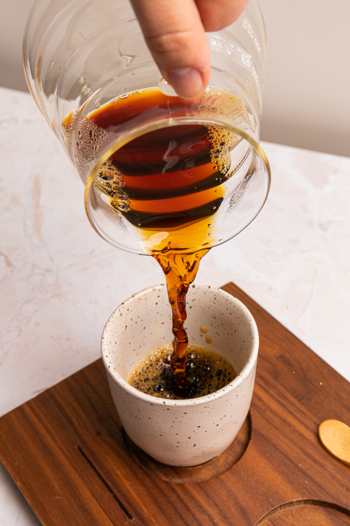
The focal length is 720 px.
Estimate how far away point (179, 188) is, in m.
0.352
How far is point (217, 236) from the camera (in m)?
0.378
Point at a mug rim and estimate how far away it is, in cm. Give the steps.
Position in the image: (185, 401)
Opposite edges: (104, 363), (258, 349)
Apparent size = sqrt((258 - 104)^2 + (363 - 349)^2) = 155 px
Physical size: about 7.7 cm
Depth = focal length * physical size / apparent size = 720 * 7.7 / 155 = 35.8 cm
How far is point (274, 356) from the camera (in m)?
0.462
